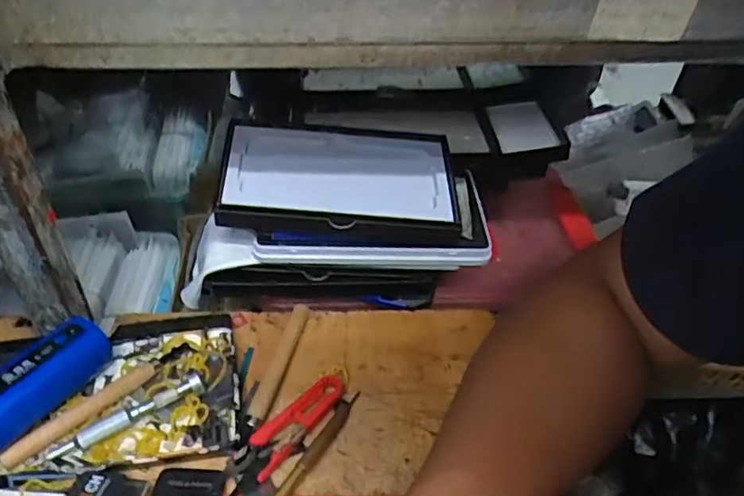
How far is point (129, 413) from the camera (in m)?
0.360
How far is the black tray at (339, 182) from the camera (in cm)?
46.5
